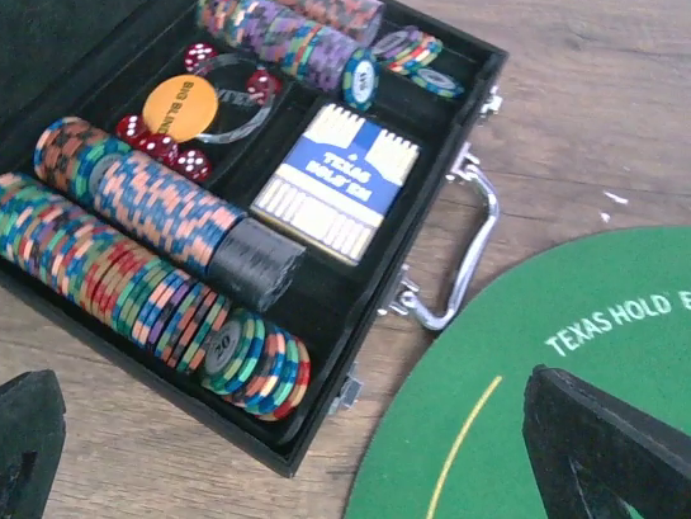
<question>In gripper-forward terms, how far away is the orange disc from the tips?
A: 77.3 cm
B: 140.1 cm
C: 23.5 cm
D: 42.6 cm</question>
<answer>C</answer>
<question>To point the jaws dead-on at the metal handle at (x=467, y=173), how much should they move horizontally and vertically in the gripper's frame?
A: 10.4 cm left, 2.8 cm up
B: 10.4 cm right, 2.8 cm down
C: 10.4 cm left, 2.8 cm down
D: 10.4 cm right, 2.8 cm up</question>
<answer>B</answer>
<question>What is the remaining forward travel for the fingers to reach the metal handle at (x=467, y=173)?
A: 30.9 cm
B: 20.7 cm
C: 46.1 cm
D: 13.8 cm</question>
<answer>B</answer>
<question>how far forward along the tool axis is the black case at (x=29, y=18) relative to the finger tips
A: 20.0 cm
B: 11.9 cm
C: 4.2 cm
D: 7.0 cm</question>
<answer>A</answer>
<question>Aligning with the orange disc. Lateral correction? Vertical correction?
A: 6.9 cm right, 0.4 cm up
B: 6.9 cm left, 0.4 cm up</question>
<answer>B</answer>
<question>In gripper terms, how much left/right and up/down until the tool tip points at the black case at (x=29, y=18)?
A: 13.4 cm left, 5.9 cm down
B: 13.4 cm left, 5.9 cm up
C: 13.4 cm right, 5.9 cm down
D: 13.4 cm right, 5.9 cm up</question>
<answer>B</answer>
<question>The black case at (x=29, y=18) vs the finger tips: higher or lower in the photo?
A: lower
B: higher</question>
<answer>B</answer>
